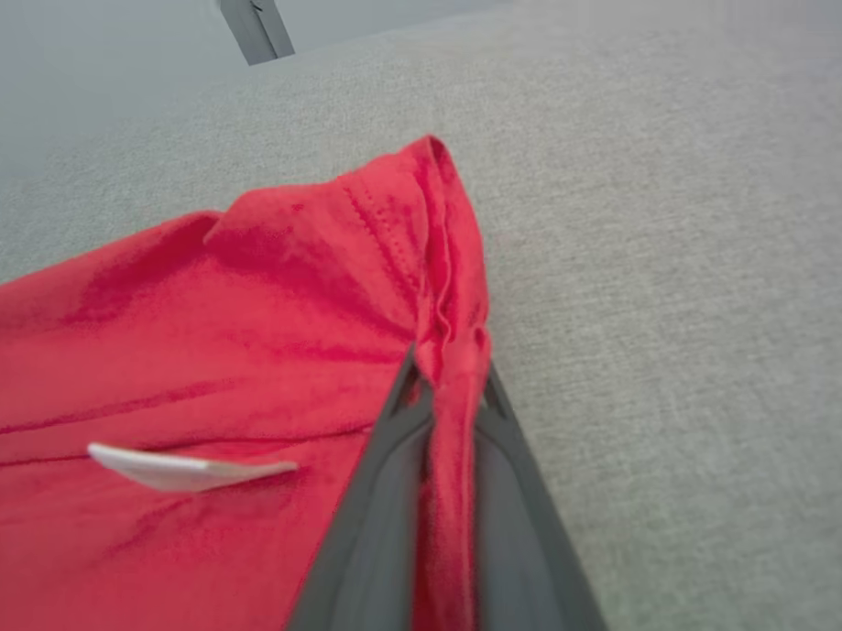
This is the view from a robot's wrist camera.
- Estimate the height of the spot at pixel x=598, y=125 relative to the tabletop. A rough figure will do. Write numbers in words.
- Zero inches
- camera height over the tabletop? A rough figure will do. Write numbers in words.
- Four inches
